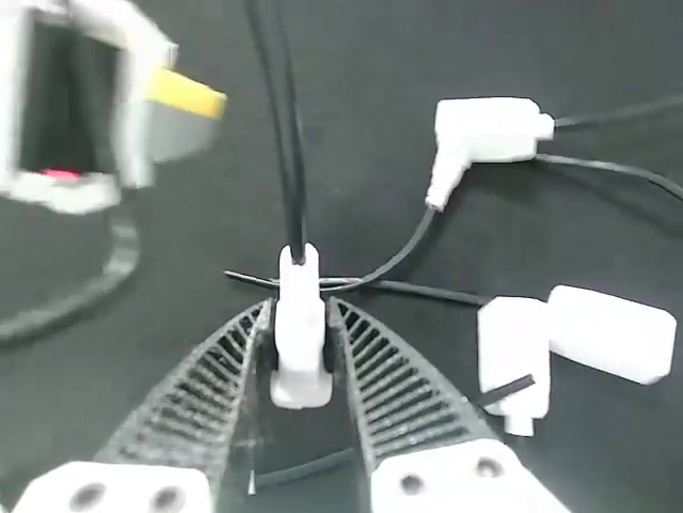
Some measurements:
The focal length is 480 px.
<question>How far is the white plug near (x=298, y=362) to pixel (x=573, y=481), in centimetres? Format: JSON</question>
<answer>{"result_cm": 15.2}</answer>
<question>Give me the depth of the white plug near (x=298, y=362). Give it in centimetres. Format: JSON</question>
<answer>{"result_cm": 12.5}</answer>
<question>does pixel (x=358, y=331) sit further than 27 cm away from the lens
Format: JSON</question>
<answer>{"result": false}</answer>
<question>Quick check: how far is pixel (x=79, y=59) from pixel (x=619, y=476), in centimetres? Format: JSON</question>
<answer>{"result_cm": 24.4}</answer>
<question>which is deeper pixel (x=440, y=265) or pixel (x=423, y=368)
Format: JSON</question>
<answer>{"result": "pixel (x=440, y=265)"}</answer>
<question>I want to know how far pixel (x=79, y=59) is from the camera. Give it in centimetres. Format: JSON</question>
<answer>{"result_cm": 11.0}</answer>
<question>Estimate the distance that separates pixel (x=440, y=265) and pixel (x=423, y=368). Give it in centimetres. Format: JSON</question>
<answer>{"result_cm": 15.4}</answer>
